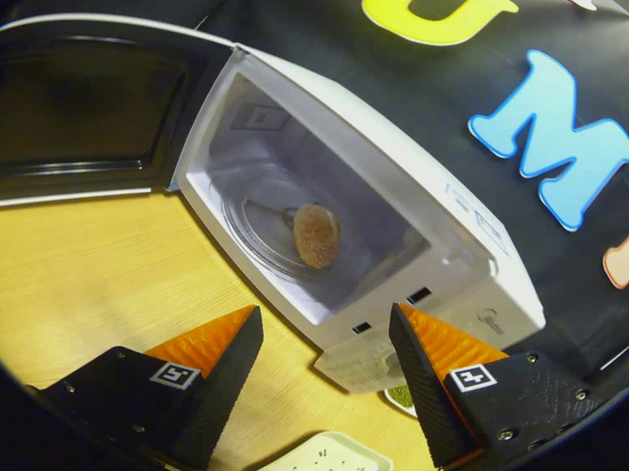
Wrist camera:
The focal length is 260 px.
Operator: Width of the food at (318, 234) please. No need to be exact. Don't use digits.
Robot: six centimetres
Operator: How far is the food at (318, 234) from me, looking through this camera? No need to be exact. Don't use digits.
Robot: thirty-five centimetres
